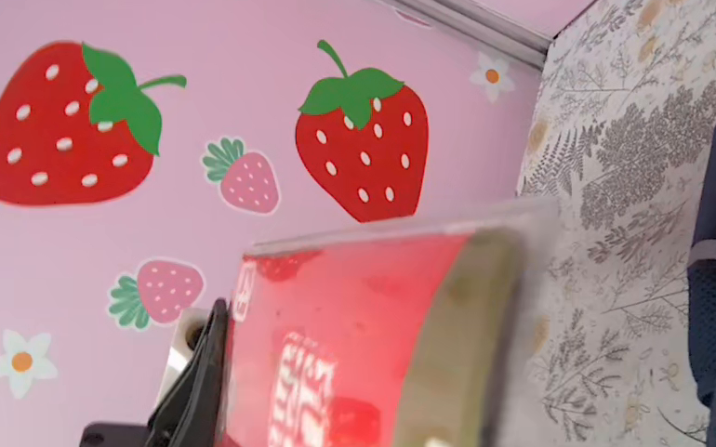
The camera sees the point at [70, 295] at a depth of 64.1 centimeters.
The camera is separated from the point at [593, 432] by 43.8 centimeters.
The actual distance between the point at [593, 432] and the point at [8, 137] is close to 61.4 centimeters.
Comparing the point at [3, 382] and the point at [145, 6], the more distant object is the point at [145, 6].
The camera sees the point at [293, 28] at a depth of 76.0 centimeters.
From the viewpoint of this photo, the point at [8, 137] is 65.5 centimeters away.
